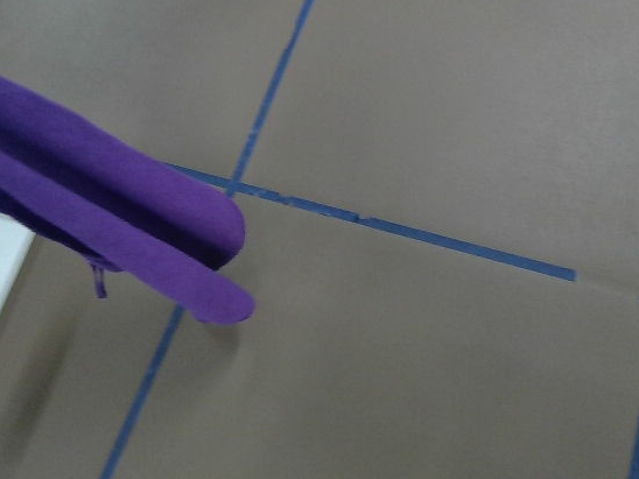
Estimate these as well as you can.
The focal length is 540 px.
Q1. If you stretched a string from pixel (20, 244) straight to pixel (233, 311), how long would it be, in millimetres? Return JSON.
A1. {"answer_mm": 250}

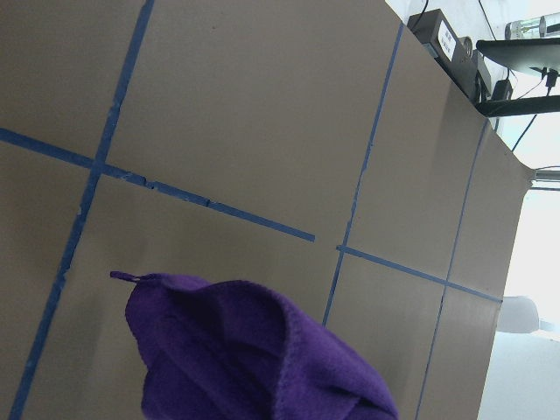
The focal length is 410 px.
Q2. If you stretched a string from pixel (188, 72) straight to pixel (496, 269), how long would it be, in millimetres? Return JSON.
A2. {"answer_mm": 1043}

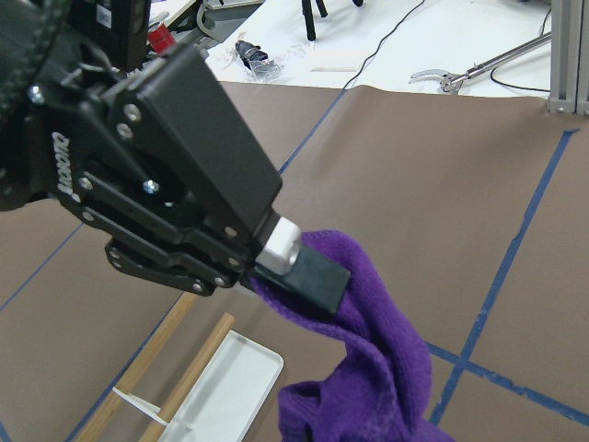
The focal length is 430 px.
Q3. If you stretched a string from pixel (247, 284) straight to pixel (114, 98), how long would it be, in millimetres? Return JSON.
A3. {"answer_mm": 99}

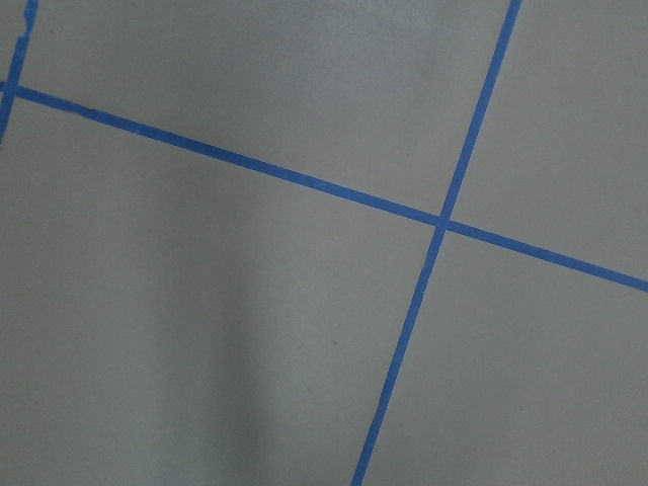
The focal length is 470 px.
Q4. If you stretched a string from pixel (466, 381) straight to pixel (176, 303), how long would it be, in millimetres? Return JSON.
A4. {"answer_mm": 287}

